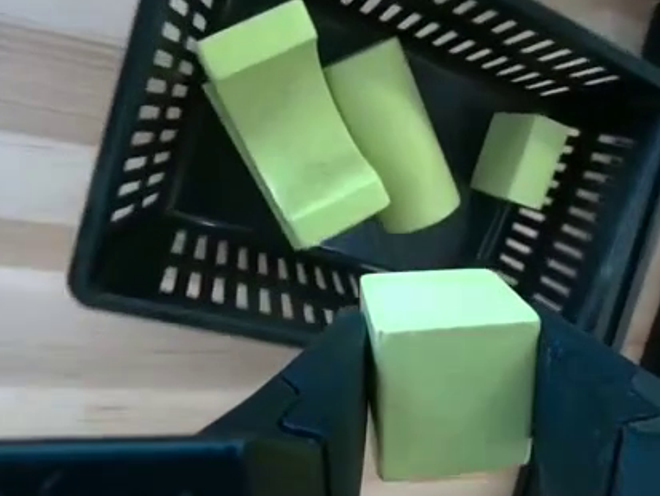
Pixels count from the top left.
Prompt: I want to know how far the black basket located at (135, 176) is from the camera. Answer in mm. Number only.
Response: 145

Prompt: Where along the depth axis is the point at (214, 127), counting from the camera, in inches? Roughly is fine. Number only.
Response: 7

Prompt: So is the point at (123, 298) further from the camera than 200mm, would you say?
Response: no

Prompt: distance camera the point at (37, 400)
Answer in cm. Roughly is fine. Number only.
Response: 20

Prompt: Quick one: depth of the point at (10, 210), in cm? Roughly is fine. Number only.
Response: 18

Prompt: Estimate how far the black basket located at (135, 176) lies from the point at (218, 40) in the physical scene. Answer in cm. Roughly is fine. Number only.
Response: 4

